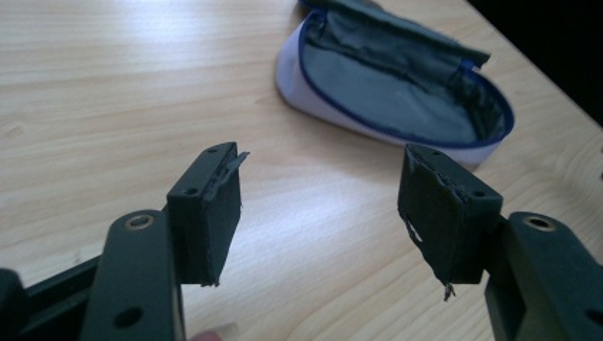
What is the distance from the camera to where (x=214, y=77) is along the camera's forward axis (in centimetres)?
25.5

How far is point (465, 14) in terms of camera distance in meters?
0.504

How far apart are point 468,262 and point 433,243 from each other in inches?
0.43

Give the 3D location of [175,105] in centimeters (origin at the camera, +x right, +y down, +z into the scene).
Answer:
(-9.3, -4.8, 22.8)

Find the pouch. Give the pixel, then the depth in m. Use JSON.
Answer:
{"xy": [398, 78], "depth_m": 0.328}

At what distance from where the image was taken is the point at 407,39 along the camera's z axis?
320 mm

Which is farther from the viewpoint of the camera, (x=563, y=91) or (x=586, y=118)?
(x=563, y=91)

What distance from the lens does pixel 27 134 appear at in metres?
0.184

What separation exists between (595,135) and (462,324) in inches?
15.50

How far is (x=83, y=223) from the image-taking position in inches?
6.60

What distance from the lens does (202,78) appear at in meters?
0.250

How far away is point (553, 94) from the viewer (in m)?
0.450

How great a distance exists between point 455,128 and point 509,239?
27.8 centimetres

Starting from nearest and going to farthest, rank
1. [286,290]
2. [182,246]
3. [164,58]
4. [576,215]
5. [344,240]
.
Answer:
1. [182,246]
2. [286,290]
3. [344,240]
4. [164,58]
5. [576,215]

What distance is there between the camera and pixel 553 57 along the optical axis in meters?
0.513

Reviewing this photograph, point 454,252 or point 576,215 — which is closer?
point 454,252

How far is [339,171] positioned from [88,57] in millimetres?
206

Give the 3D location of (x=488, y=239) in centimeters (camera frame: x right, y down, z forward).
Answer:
(4.6, 1.7, 7.6)
